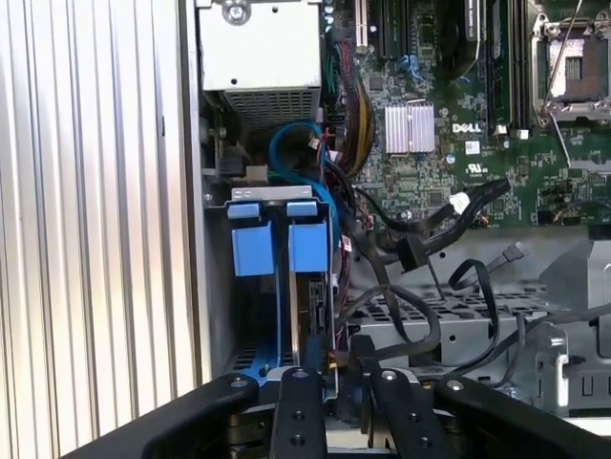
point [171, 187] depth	36.3 cm
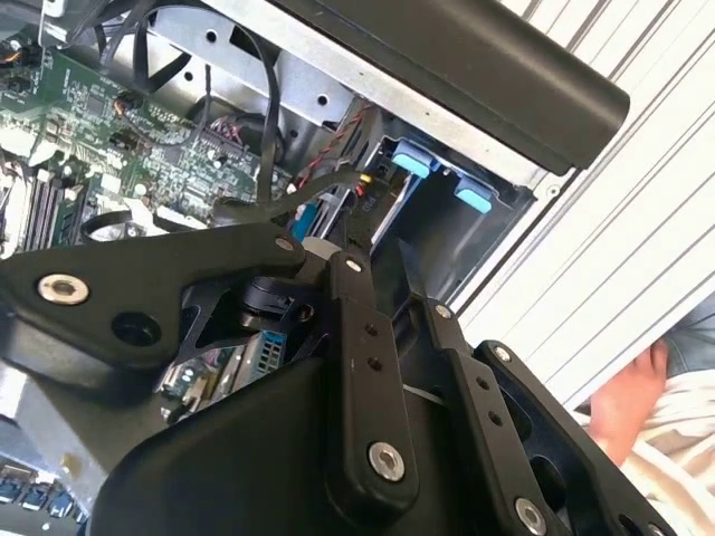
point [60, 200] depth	31.9 cm
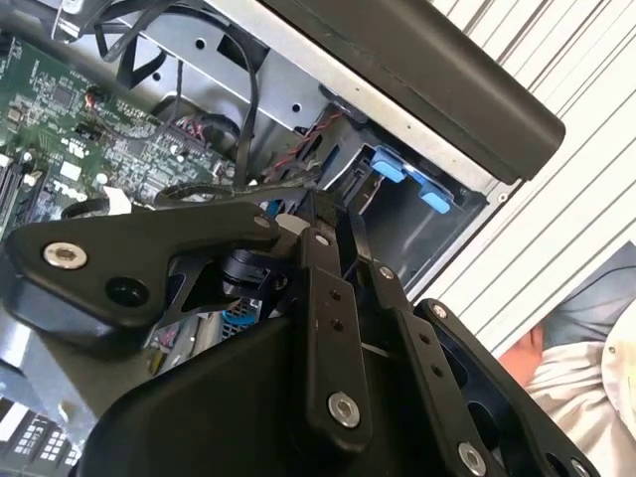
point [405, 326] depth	9.5 cm
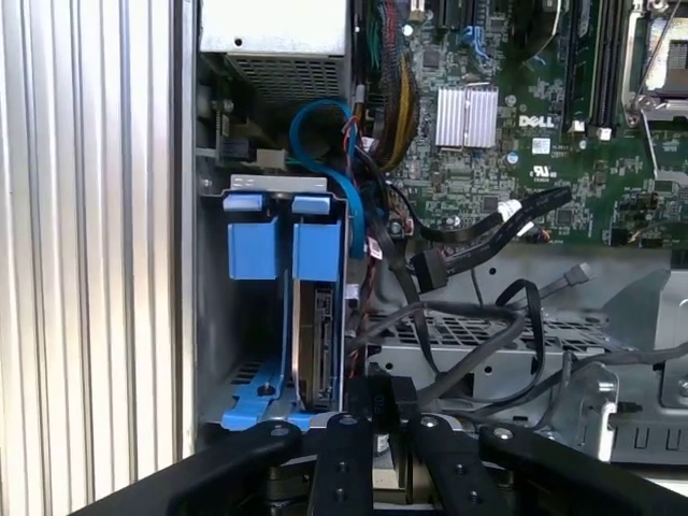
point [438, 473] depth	8.8 cm
